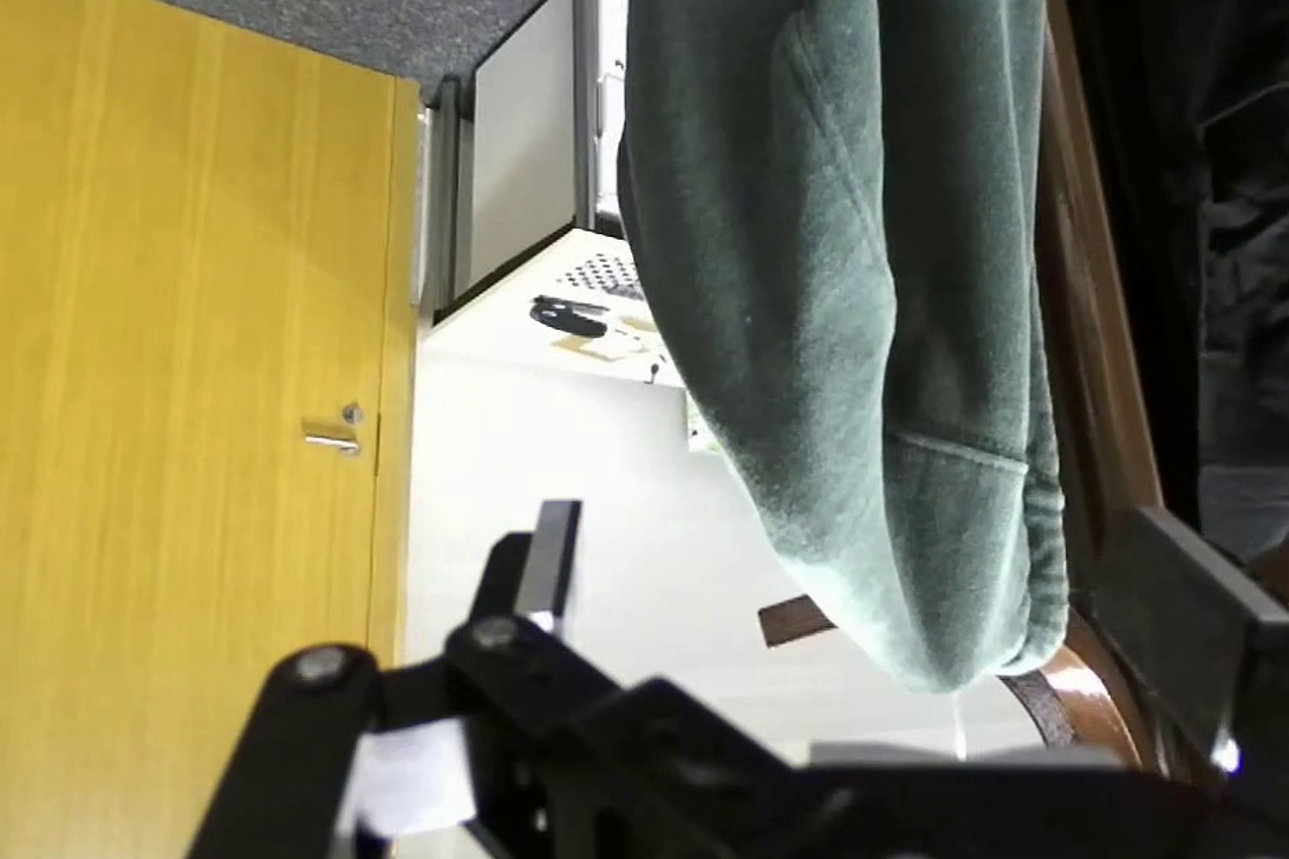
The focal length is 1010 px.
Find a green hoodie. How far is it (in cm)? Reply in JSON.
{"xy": [811, 381], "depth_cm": 23.8}
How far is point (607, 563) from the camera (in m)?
2.240
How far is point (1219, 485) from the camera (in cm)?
45.3
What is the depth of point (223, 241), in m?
2.024
